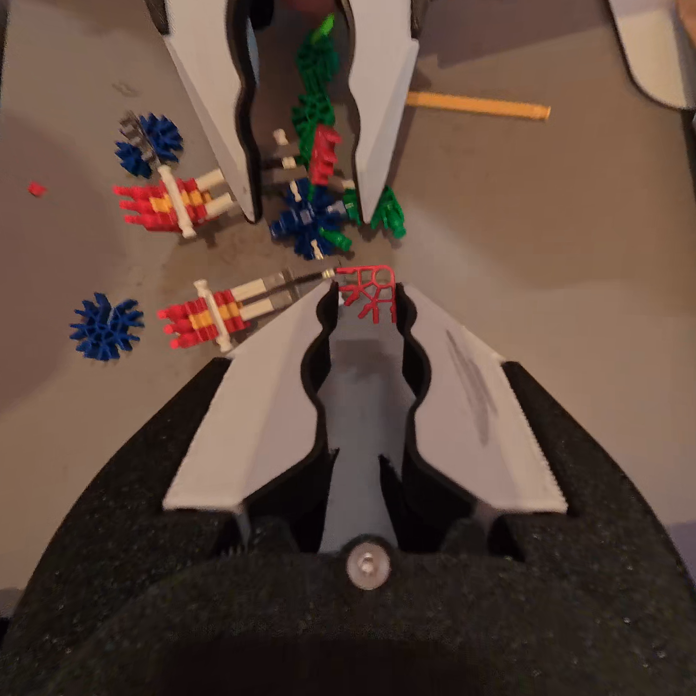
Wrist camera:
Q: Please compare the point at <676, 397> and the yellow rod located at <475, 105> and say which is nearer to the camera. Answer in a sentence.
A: Weighing the point at <676, 397> against the yellow rod located at <475, 105> for camera distance, the nearer is the point at <676, 397>.
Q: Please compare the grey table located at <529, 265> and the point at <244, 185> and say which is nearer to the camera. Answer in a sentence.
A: Weighing the grey table located at <529, 265> against the point at <244, 185> for camera distance, the nearer is the point at <244, 185>.
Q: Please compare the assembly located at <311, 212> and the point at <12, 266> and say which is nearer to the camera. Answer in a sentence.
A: Weighing the assembly located at <311, 212> against the point at <12, 266> for camera distance, the nearer is the assembly located at <311, 212>.
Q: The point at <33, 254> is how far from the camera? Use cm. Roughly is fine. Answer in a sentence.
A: The point at <33, 254> sits 23 centimetres from the camera.
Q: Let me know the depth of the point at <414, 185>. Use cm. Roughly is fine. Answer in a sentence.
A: The z-distance from the camera to the point at <414, 185> is 19 centimetres.
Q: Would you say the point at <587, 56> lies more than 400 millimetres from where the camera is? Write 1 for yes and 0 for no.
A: 0
